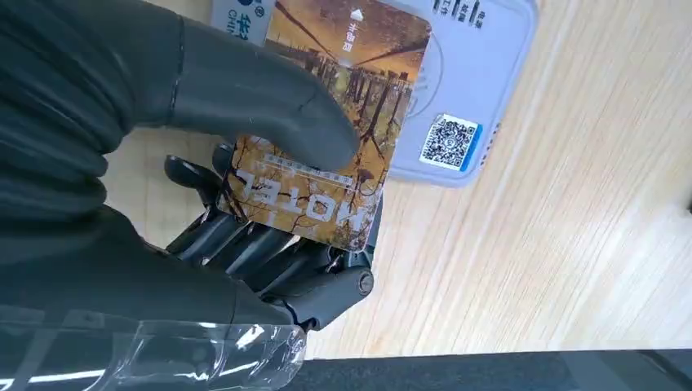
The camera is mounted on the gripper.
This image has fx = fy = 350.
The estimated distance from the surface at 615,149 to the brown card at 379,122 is 18.6 centimeters.
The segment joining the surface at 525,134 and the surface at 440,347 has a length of 15.5 centimeters.
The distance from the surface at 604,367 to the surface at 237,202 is 142.3 centimeters.
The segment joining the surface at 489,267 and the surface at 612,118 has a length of 11.5 centimeters.
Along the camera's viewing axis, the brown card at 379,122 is 11.7 centimeters out.
